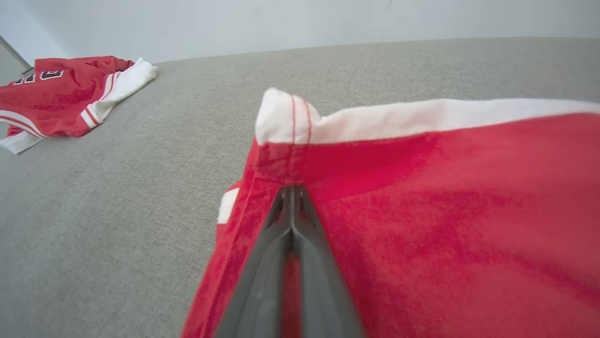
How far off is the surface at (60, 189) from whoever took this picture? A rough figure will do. 21 cm.
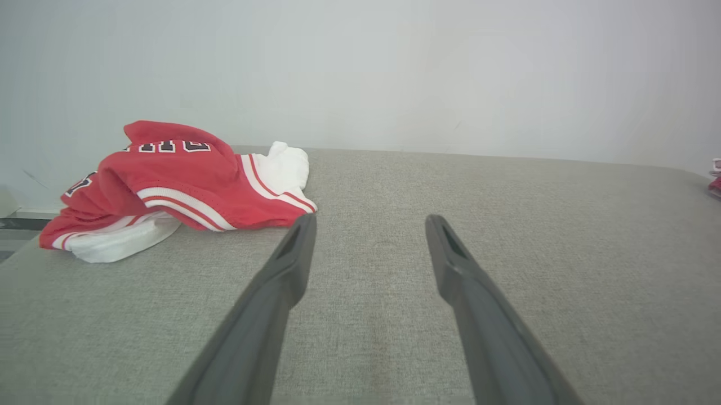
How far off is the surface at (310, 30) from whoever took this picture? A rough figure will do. 51 cm.
